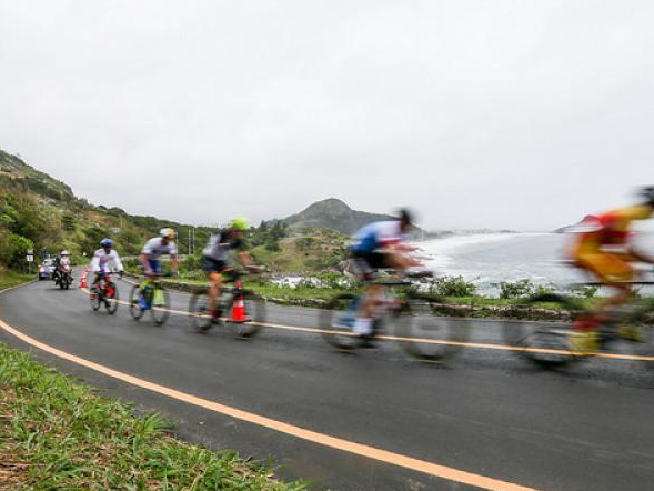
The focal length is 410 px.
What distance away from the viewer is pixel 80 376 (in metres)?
5.27

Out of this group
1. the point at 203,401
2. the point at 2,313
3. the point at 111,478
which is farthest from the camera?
the point at 2,313

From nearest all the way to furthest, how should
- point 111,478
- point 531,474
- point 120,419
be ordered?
point 111,478 → point 531,474 → point 120,419

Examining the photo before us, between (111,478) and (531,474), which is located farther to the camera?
(531,474)

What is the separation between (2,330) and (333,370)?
7.56 meters

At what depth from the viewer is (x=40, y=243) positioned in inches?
1538

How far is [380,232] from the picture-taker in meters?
6.03

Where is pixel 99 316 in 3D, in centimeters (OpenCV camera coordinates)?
(-595, 185, 1056)

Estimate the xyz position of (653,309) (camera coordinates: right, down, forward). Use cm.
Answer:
(371, 73, 467)

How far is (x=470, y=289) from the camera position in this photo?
1168cm

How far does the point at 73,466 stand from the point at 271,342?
4556 millimetres

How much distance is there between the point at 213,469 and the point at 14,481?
1.10 metres

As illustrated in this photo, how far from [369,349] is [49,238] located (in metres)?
49.5

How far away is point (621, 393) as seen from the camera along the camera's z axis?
13.6 ft

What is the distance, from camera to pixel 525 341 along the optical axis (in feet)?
18.3

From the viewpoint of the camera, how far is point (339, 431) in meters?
3.55

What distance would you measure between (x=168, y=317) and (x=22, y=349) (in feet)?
11.0

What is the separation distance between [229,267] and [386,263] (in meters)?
3.42

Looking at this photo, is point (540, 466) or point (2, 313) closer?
point (540, 466)

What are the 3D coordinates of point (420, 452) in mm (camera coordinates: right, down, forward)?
(715, 1594, 3132)

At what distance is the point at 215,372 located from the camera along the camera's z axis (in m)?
5.34

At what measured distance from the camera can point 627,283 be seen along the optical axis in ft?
15.3
